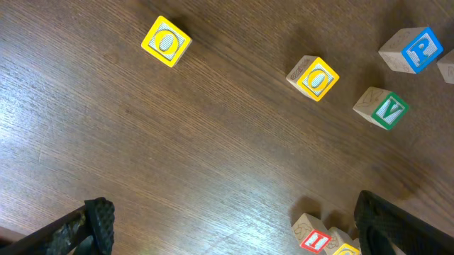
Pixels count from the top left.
Which horizontal direction in the frame leads the block at <412, 49> to the cube at <313, 77>?
Answer: left
In terms of width, is the cube at <313, 77> smaller than 100 millimeters? Write 1 for yes and 0 for no.
Answer: 1
